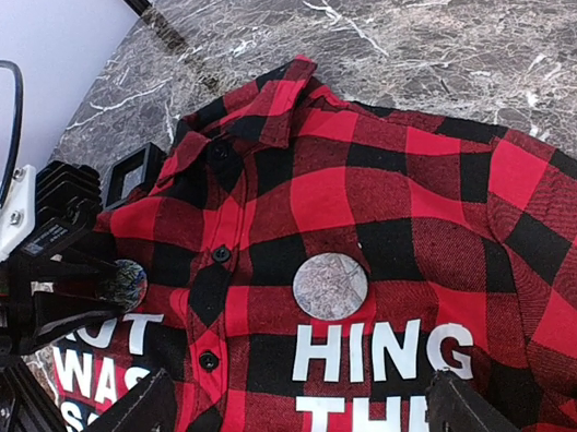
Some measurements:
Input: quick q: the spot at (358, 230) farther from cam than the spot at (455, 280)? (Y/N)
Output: Y
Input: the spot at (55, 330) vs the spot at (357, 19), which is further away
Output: The spot at (357, 19)
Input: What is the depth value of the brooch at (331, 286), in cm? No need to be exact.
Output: 21 centimeters
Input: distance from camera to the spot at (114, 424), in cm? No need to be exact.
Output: 6 centimeters
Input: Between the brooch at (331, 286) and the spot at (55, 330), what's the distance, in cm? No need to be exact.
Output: 17 centimeters
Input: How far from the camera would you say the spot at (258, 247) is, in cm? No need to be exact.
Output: 24 centimeters
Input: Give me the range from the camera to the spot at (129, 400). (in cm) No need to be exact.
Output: 7 centimeters
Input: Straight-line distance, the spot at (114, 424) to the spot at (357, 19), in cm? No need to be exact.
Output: 38 centimeters
